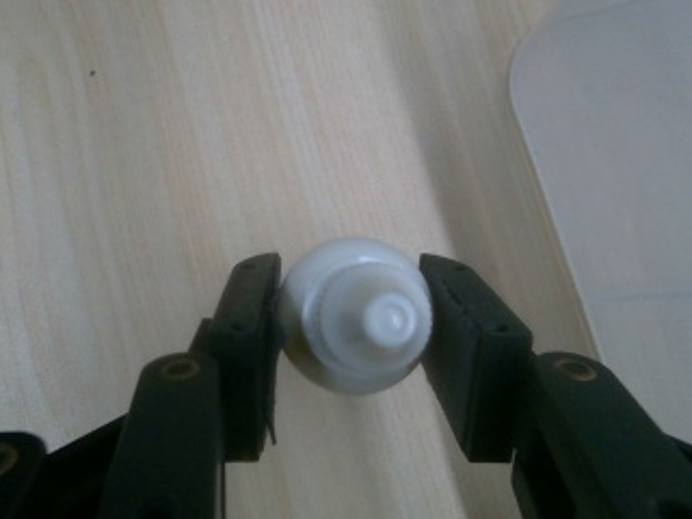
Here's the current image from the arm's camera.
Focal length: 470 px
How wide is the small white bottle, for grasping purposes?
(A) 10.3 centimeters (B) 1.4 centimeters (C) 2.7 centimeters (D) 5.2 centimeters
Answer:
C
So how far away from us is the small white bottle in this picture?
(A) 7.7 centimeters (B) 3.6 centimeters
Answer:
A
